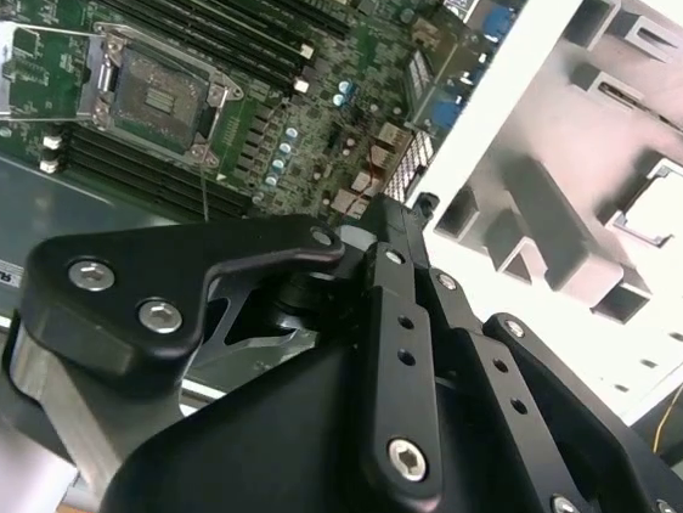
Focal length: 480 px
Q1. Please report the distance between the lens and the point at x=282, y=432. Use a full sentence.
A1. The distance between the camera and the point at x=282, y=432 comes out to 2.7in.

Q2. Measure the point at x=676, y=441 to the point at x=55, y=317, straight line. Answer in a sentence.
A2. The point at x=676, y=441 and the point at x=55, y=317 sit about 88.1in from each other.

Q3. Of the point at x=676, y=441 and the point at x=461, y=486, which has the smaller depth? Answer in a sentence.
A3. When the point at x=676, y=441 and the point at x=461, y=486 are compared by distance to the camera, the closer is the point at x=461, y=486.

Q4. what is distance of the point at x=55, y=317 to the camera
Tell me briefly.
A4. The point at x=55, y=317 is at a depth of 2.7in.

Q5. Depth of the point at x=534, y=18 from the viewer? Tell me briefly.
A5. The camera is separated from the point at x=534, y=18 by 6.3in.

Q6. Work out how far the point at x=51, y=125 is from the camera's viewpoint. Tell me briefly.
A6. Measured from the camera, the point at x=51, y=125 is 13.3in away.

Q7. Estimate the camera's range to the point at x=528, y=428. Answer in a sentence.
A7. From the look of it, the point at x=528, y=428 is 3.1in from the camera.

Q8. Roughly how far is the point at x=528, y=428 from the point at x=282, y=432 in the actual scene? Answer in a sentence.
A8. The point at x=528, y=428 and the point at x=282, y=432 sit about 1.6in from each other.

